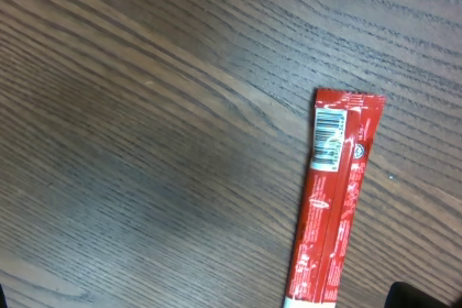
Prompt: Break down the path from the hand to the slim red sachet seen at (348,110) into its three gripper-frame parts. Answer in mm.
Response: About 84mm to the right, 21mm up and 113mm forward.

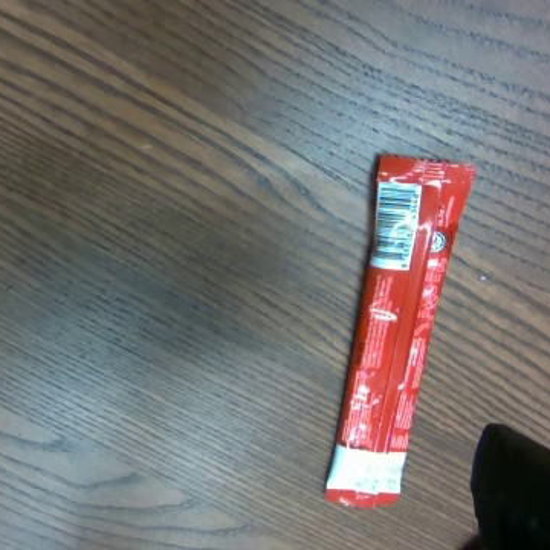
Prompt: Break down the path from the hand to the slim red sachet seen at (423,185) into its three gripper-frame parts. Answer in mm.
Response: About 84mm to the right, 21mm up and 113mm forward.

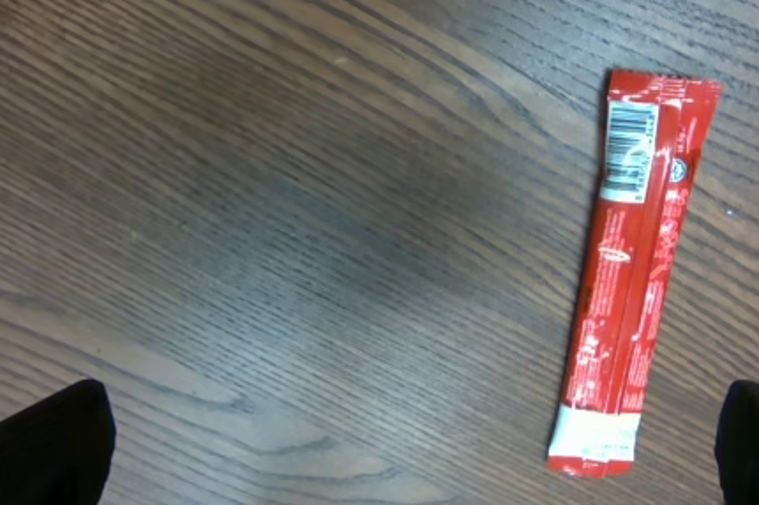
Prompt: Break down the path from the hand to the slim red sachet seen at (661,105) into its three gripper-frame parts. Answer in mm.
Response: About 84mm to the right, 21mm up and 113mm forward.

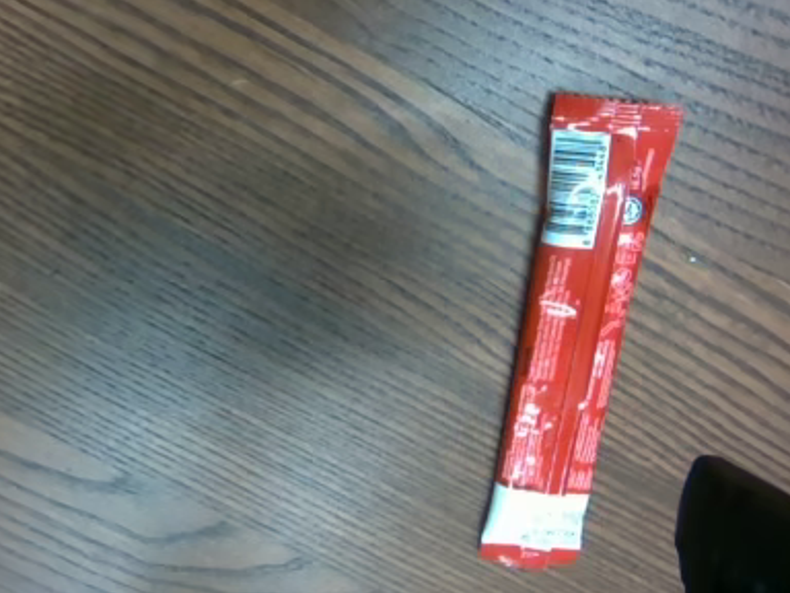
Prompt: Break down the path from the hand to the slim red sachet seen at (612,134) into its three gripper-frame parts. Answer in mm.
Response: About 84mm to the right, 21mm up and 113mm forward.

